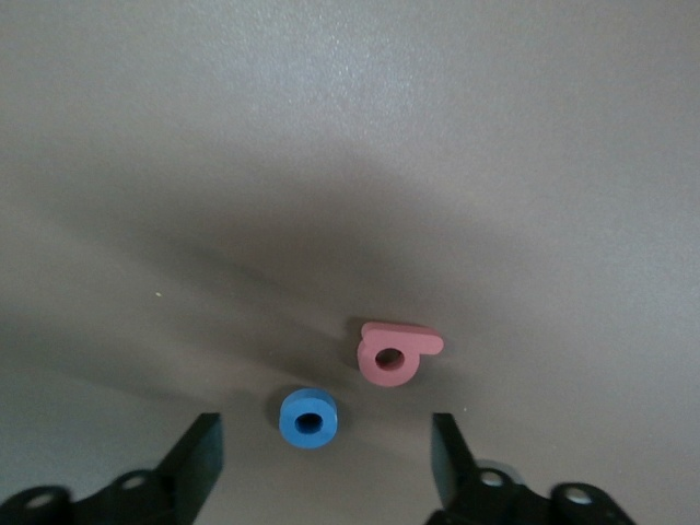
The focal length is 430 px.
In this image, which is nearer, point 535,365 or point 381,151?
point 381,151

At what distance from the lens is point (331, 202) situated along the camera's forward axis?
15.8cm

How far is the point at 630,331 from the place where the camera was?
185mm

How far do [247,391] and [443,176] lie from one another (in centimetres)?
11.8

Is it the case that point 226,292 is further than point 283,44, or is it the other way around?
point 226,292

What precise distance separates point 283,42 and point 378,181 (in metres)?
0.06

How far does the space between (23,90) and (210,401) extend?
13.1 centimetres

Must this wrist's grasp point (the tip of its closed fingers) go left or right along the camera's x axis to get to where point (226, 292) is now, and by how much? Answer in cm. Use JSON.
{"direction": "left", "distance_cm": 3.9}

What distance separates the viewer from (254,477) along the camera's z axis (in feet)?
0.63

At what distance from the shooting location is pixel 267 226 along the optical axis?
0.16 m

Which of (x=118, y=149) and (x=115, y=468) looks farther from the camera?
(x=115, y=468)

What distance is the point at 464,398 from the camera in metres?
0.19

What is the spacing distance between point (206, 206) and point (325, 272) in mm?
51

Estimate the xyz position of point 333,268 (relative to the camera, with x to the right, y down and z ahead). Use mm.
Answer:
(-8, 1, 165)

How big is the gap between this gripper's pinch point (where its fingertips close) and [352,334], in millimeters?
38

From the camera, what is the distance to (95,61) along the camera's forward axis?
13.8cm

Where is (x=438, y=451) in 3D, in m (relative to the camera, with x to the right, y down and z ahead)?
(0.028, 0.061, 0.140)

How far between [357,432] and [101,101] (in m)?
0.16

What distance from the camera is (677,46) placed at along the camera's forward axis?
15.1cm

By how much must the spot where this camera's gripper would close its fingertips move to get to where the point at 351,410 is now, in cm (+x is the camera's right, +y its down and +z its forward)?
(1.0, 0.0, 2.1)

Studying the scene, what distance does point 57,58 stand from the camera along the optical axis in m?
0.14

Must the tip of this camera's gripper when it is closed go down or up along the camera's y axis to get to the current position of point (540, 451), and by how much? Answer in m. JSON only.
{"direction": "down", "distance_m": 0.025}

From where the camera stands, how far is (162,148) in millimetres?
147

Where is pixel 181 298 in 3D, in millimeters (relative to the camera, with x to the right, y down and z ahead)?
(-67, 12, 164)

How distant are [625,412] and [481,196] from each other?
12.9 centimetres
